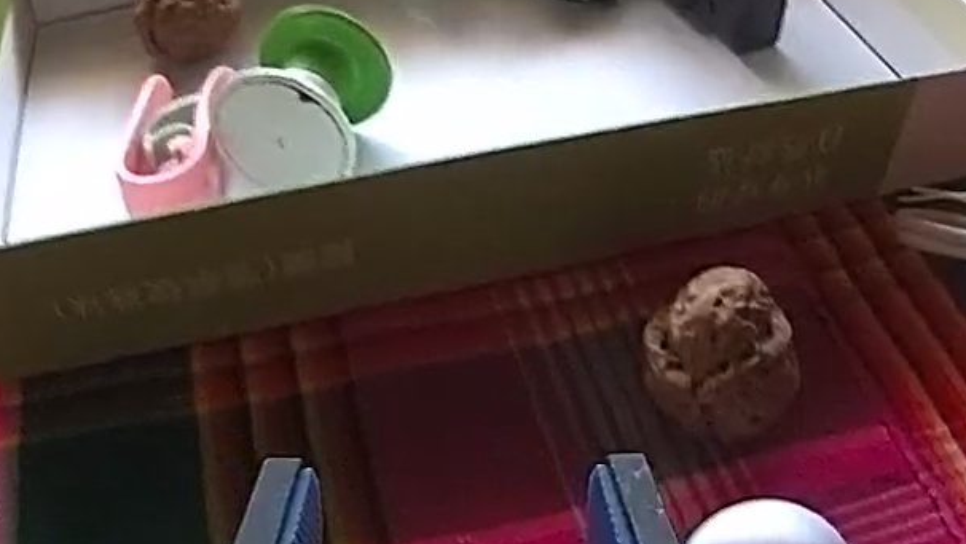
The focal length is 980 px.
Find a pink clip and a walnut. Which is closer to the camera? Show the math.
Pink clip: pixel (171, 161), depth ≈ 21.5 cm
Walnut: pixel (719, 348), depth ≈ 15.9 cm
Compare the depths: 15.9 < 21.5
Answer: walnut
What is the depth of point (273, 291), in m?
0.186
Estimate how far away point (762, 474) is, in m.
0.168
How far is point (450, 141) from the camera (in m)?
0.236
